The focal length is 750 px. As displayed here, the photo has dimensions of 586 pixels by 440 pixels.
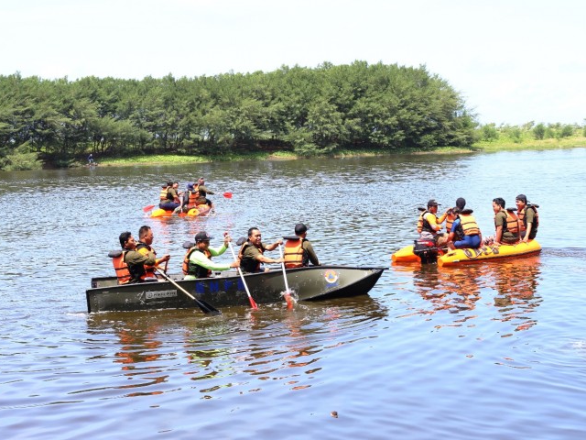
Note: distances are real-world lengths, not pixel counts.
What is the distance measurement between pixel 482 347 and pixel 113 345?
6442mm

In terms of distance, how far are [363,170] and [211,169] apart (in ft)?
50.3

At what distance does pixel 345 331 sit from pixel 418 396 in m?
3.72

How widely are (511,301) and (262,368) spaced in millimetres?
6524

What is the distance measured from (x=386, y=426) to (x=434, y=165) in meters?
56.3

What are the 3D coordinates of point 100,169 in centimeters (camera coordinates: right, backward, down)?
(-1864, -7248, -492)

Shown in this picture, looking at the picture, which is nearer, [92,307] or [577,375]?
[577,375]

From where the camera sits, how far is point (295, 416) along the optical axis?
9618 millimetres

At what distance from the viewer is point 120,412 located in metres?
9.87

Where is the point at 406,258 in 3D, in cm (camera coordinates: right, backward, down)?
(311, -2032, 106)

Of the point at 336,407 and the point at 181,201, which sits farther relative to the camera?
the point at 181,201

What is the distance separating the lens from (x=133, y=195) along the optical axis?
43.0 metres

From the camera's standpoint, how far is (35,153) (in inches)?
2975

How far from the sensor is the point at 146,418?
31.7 ft

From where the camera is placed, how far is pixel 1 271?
20.7 metres

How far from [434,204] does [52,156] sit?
219ft

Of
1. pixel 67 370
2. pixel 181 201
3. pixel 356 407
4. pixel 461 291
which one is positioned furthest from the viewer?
pixel 181 201

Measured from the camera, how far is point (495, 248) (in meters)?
20.2

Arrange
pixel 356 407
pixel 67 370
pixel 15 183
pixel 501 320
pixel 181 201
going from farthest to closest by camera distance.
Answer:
pixel 15 183
pixel 181 201
pixel 501 320
pixel 67 370
pixel 356 407

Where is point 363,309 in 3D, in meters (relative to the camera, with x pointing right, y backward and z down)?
(1.47, -15.42, 1.85)

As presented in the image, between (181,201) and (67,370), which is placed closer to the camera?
(67,370)

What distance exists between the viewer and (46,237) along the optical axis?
89.2ft

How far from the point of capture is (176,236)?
1074 inches
